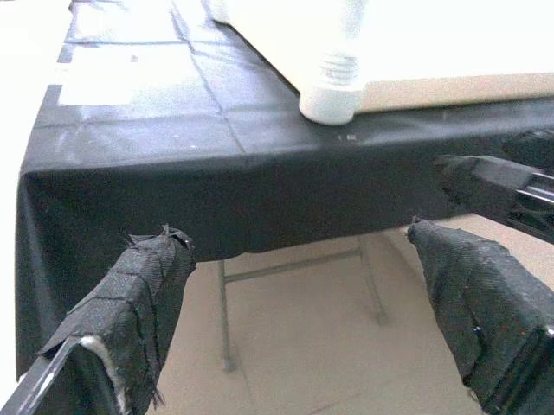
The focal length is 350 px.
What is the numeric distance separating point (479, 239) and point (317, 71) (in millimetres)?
252

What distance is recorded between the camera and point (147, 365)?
7.3cm

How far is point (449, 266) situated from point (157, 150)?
24.6 centimetres

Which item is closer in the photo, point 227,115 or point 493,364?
point 493,364

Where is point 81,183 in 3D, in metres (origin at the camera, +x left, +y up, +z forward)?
(0.144, 0.017, 0.253)

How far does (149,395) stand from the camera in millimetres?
76

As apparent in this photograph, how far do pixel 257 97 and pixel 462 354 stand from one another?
33.3 cm

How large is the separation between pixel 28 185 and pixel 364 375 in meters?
0.831

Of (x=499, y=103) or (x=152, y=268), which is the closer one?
(x=152, y=268)

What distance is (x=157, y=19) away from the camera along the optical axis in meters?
0.535

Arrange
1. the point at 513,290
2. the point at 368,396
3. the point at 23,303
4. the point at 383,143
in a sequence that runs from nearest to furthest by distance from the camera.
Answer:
1. the point at 513,290
2. the point at 23,303
3. the point at 383,143
4. the point at 368,396

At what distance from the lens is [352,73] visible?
0.294m

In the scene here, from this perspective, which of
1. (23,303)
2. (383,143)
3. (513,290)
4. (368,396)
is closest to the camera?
(513,290)

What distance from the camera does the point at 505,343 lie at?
64 mm

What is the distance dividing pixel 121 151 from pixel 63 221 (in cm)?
6.7

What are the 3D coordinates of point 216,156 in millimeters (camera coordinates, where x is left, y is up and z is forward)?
(51, 40, 283)

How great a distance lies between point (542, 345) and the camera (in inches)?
2.38

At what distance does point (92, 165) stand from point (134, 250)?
205 mm

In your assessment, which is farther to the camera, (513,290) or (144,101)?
(144,101)

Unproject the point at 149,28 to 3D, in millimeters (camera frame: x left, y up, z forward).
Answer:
(188, 256, 501)

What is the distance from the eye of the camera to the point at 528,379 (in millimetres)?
62

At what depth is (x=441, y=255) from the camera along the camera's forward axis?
0.088m

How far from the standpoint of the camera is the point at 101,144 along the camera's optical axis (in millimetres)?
277
